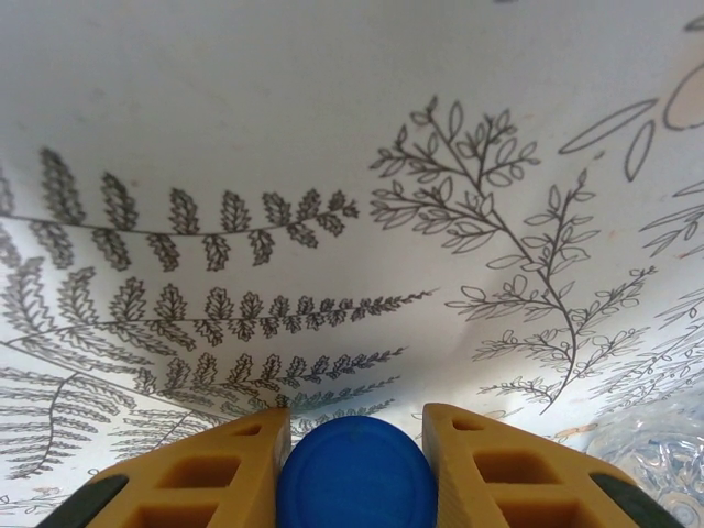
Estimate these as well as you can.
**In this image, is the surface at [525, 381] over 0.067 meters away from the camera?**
yes

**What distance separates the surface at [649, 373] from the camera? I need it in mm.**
119 millimeters

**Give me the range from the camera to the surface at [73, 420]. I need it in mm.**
78 millimeters

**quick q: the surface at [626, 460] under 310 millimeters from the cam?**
yes

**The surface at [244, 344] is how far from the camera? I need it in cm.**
6.7 centimeters

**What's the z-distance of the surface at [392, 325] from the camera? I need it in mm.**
70 millimeters

